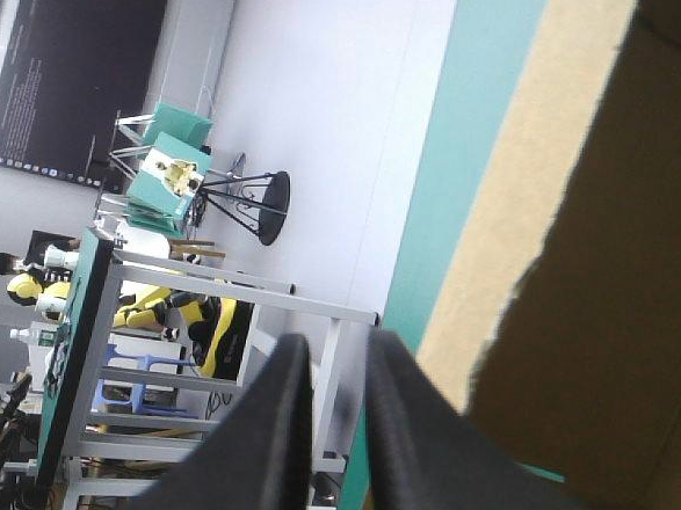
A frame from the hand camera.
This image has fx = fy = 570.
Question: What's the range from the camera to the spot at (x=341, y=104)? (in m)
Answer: 2.9

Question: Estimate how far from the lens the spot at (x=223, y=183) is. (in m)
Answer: 3.7

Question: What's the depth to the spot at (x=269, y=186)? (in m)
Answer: 3.5

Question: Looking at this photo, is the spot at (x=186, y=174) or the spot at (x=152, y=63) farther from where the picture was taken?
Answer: spot at (x=152, y=63)

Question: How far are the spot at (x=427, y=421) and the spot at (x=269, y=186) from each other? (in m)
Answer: 3.5

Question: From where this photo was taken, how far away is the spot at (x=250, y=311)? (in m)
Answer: 3.2

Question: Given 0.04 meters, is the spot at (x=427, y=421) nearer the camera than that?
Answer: no

